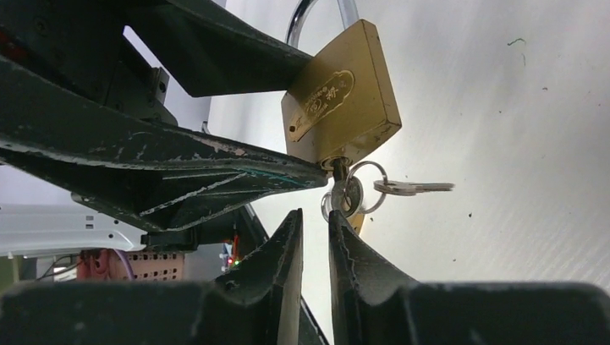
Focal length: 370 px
Q: depth check: point (563, 232) vs point (417, 110), which is farther
A: point (417, 110)
Q: Is point (546, 74) located more distant from the camera compared to point (281, 216)?
A: no
Q: Can you tell how far point (574, 128) is from the camera? Round it.
A: 17 cm
Q: Compute the depth of point (92, 133) in camera coordinates. Round it.
A: 11 cm
